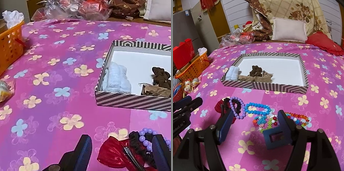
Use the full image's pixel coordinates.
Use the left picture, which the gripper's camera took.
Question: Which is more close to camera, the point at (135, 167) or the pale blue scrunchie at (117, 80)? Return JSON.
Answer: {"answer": "point at (135, 167)"}

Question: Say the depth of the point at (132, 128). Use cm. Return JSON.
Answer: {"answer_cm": 25.0}

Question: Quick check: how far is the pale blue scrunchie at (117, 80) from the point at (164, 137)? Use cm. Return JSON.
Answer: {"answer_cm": 13.4}

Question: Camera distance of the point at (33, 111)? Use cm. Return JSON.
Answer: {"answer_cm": 31.6}

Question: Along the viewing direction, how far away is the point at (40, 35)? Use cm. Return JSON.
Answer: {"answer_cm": 63.7}

